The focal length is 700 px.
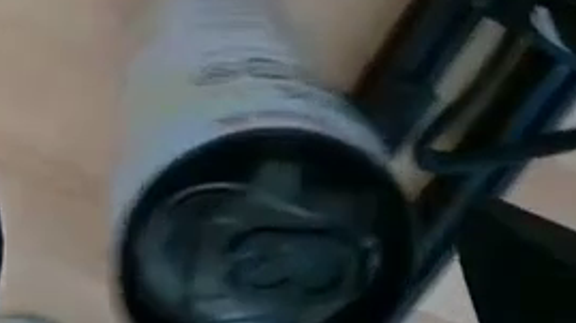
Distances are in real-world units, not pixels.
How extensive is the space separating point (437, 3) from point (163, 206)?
179 mm

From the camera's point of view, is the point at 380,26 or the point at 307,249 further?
the point at 380,26

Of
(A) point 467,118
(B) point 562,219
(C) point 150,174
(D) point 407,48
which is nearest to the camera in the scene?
(C) point 150,174

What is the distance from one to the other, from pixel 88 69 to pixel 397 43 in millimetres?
119

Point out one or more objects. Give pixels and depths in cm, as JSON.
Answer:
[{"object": "slim can", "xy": [255, 191], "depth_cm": 11.9}]

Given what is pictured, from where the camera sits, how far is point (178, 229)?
0.12 metres

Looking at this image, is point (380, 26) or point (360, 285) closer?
point (360, 285)

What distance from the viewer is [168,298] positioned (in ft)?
0.41

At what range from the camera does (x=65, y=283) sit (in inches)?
12.03

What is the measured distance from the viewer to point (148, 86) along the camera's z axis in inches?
5.89

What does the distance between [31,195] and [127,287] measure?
176 mm

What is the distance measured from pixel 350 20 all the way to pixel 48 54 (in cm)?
11.7

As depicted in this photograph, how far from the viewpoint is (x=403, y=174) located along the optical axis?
297mm

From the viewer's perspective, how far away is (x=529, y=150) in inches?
11.10

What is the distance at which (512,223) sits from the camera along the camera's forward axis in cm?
10.0

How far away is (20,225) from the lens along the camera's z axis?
0.29 meters

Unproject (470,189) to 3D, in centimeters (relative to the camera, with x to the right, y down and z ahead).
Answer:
(7.3, 1.1, 30.1)

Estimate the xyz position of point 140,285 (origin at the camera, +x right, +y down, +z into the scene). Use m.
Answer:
(-0.027, 0.022, 0.124)
